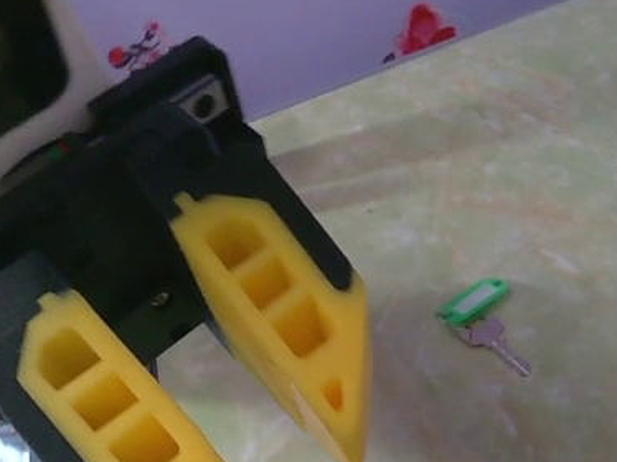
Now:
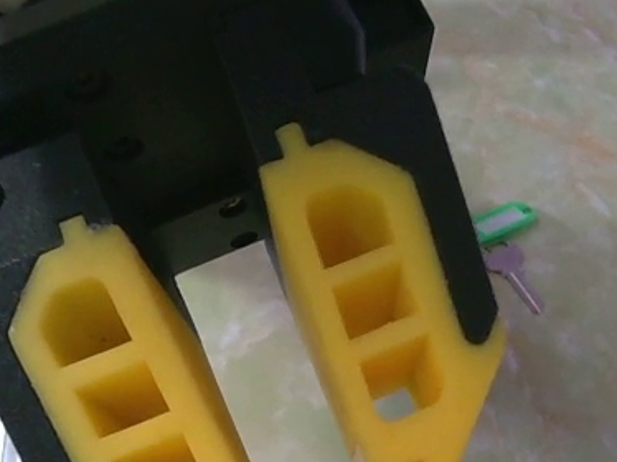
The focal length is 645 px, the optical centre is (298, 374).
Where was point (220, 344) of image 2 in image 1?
out of view
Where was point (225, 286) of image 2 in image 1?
[238, 411]
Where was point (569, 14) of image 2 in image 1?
[505, 104]
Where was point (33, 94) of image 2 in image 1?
moved
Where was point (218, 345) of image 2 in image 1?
out of view
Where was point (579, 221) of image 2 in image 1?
[549, 283]
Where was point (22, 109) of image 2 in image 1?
moved
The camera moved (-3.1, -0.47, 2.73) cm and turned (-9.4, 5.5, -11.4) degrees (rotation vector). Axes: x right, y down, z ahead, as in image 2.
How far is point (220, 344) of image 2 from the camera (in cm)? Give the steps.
Match in image 1: out of view, so can't triangulate
Estimated depth ≈ 34.4 cm
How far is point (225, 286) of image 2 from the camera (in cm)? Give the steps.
Match in image 1: (238, 411)
Lens distortion: small
Without the rotation = (238, 411) rotated by (9.4, -5.5, 11.4) degrees = (179, 286)
Parallax in x = 179 - 225 = -46 px
Pixels from centre = 179 - 298 = -119 px
Depth = (focal length × move right - pixels from centre × move ahead) / parallax = (645 × (-3.1) - (-119) × 2.73) / (-46) = (-1999.5 - (-324.87)) / (-46) = -1674.63 / (-46) = 36.4 cm
